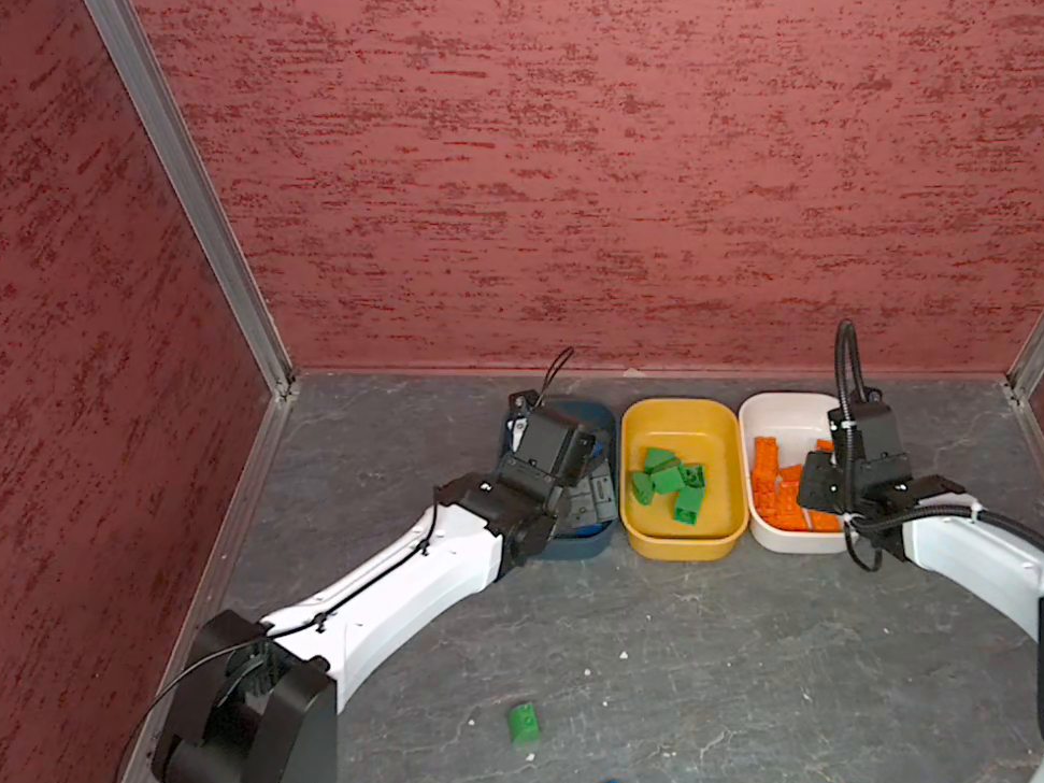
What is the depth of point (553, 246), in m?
1.080
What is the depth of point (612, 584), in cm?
100.8
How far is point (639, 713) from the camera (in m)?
0.900
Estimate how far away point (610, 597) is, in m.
0.999
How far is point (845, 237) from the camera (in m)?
1.065
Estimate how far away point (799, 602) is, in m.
1.001
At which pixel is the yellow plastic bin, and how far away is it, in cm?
(704, 433), 113.7 cm
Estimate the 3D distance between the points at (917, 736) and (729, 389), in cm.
56.4
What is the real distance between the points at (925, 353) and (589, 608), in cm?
68.1
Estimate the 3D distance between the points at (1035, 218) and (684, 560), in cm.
66.2
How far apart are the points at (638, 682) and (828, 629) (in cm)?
24.9
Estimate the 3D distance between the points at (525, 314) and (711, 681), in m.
0.600
